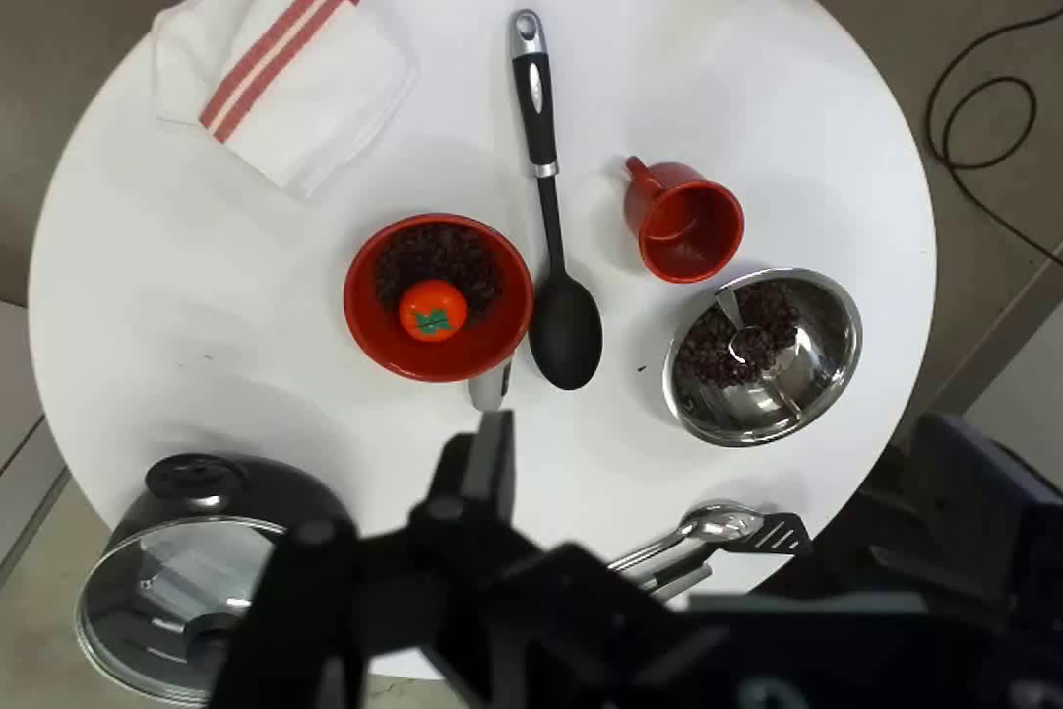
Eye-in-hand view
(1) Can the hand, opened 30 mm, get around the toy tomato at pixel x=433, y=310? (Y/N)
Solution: N
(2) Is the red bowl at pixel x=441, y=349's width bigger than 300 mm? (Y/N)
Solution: N
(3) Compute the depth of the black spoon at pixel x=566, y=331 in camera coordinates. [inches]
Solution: 27 in
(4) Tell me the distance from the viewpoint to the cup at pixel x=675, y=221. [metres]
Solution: 0.65 m
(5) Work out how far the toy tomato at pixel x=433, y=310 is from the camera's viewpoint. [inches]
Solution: 25 in
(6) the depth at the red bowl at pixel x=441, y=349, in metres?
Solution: 0.67 m
